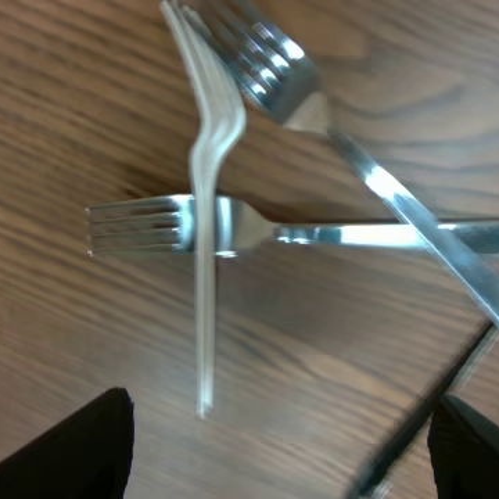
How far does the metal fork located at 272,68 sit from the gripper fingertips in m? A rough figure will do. 0.13m
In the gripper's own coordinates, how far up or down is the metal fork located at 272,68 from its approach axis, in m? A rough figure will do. up 0.06m
